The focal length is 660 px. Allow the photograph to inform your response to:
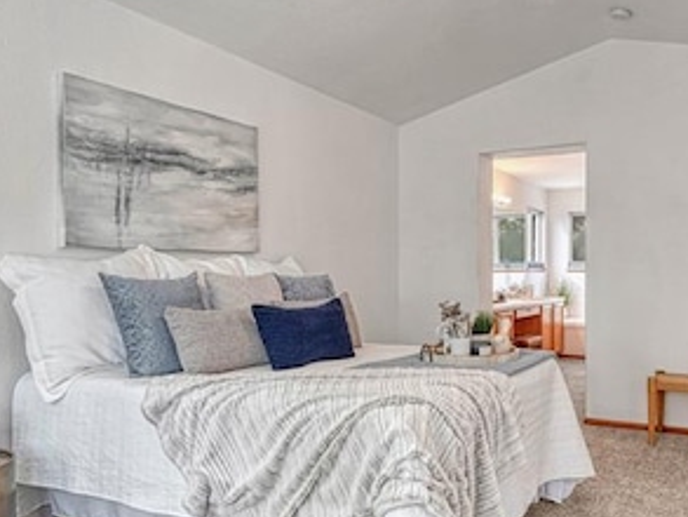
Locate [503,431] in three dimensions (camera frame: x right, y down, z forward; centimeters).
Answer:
(58, 62, 231)

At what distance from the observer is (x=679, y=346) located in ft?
14.0

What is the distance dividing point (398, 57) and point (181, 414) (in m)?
2.82

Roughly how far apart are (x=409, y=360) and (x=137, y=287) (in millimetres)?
1193

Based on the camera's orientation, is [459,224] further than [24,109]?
Yes

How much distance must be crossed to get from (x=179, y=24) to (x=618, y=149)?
117 inches

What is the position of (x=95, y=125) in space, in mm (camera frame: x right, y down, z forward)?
(-1090, -588, 3157)

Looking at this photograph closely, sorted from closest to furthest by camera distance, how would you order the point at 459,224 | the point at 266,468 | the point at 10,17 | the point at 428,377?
1. the point at 266,468
2. the point at 428,377
3. the point at 10,17
4. the point at 459,224

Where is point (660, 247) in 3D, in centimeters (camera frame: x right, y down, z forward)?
(220, -7, 436)

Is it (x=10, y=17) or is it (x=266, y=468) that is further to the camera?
(x=10, y=17)

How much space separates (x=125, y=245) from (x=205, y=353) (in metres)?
0.84

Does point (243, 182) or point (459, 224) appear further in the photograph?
point (459, 224)

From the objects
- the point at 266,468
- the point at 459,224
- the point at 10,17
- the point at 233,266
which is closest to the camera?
the point at 266,468

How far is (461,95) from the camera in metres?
5.09

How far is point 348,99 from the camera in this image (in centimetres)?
484

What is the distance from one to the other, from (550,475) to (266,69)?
2843 mm

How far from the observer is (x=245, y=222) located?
3922 millimetres

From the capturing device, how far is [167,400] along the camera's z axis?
2.30 metres

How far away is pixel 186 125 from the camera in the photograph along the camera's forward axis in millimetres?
3586

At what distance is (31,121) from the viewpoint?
2952 mm

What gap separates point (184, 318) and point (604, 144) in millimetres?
3265

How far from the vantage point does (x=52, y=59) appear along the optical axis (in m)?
3.03

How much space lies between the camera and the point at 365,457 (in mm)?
1875
